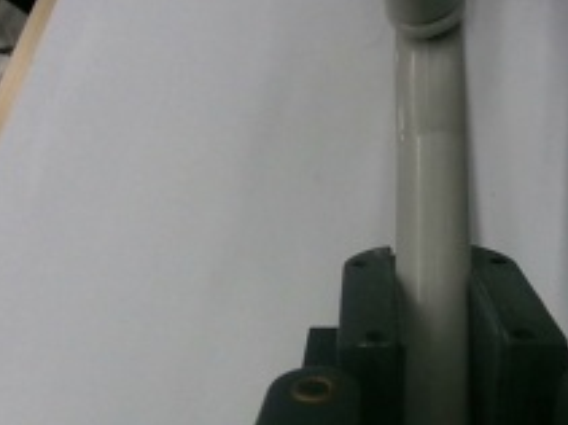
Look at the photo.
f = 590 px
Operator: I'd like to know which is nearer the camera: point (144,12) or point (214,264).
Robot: Point (214,264) is closer.
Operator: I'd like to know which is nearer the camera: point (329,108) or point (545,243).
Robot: Should be point (545,243).
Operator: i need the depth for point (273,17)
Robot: The camera is 31.9 centimeters from point (273,17).
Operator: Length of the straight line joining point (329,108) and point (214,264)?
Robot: That's roughly 8.6 centimeters.
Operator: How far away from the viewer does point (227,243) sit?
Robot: I'd say 26.6 centimeters.
